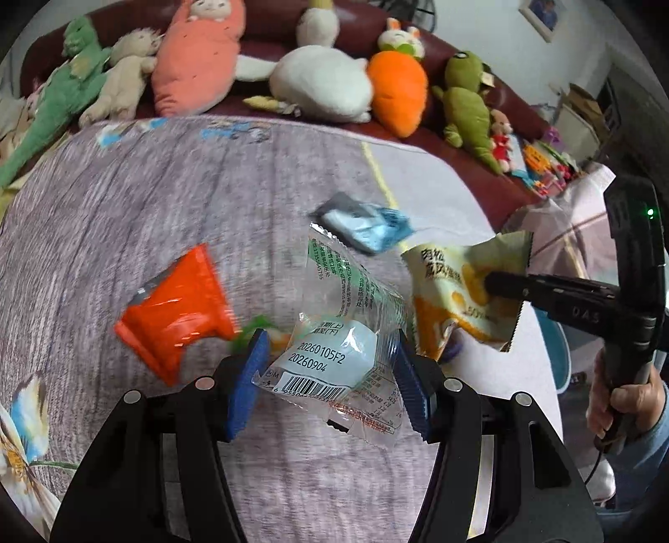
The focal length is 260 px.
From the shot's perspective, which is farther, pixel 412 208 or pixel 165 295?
pixel 412 208

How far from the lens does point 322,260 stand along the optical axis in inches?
4.62

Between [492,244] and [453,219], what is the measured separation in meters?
0.25

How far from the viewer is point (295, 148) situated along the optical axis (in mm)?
380

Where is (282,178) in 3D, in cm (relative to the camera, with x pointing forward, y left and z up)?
(33.2, 6.2, 12.8)

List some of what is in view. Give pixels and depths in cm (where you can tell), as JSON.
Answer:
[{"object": "grey mat", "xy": [125, 200], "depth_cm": 24.1}, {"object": "orange wrapper", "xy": [175, 309], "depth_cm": 15.7}, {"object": "clear plastic wrapper", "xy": [343, 334]}, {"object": "light blue wrapper", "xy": [368, 225], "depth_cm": 27.7}]

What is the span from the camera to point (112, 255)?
19.9cm

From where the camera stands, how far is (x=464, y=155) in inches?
31.74

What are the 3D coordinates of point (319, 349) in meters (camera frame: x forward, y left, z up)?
(0.094, 0.003, -0.030)

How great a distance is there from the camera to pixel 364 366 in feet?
0.32

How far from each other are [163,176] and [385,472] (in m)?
0.42

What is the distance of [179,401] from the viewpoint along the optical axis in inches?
2.39

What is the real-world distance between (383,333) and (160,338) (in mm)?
146

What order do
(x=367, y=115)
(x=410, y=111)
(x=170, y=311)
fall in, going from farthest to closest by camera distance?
(x=410, y=111)
(x=367, y=115)
(x=170, y=311)

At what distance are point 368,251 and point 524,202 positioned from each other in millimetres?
904

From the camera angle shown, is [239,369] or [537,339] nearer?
[239,369]

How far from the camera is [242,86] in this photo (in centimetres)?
59.8

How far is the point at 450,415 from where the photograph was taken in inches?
2.40
